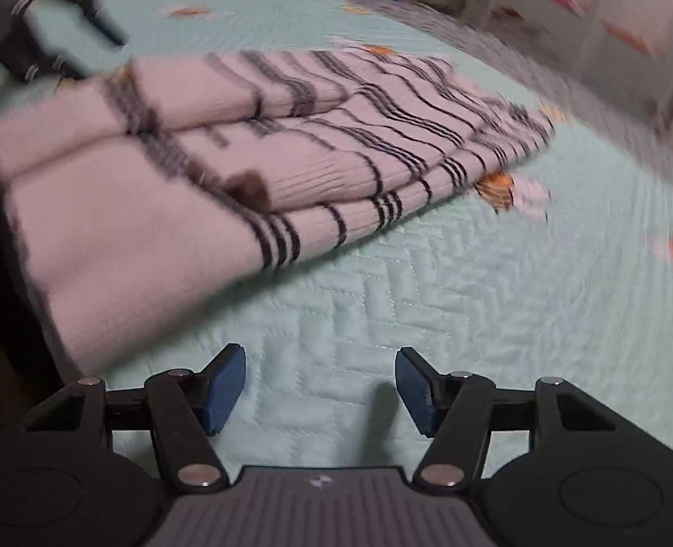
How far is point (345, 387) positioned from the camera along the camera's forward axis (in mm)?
176

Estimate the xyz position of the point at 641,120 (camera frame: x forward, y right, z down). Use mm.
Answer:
(1756, 1732, -838)

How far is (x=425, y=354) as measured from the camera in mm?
202

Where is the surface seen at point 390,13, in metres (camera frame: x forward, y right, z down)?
(1.134, 0.179, -0.832)

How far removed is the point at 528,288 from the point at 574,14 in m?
2.414

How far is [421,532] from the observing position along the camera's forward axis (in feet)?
0.150

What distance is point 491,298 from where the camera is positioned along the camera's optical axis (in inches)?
9.77

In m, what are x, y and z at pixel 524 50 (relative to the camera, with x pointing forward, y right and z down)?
(2.046, 1.144, -1.326)

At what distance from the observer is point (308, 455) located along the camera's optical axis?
0.487ft

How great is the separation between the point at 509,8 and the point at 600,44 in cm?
60.2

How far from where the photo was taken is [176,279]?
0.520ft

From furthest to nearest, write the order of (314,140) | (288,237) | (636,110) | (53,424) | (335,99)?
1. (636,110)
2. (335,99)
3. (314,140)
4. (288,237)
5. (53,424)

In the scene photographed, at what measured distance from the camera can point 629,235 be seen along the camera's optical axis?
40.3 cm

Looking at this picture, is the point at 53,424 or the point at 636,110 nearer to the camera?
the point at 53,424

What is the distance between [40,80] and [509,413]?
1.313 feet

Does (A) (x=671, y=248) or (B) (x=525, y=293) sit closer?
(B) (x=525, y=293)

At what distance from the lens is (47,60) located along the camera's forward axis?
261 mm

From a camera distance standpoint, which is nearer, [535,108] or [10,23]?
[10,23]

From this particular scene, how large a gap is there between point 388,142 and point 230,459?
232mm

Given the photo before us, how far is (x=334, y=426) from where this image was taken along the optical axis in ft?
0.529

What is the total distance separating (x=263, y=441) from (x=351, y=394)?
4.5cm

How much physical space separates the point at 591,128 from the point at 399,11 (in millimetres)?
794

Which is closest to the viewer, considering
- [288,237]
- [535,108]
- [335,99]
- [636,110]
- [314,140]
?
[288,237]
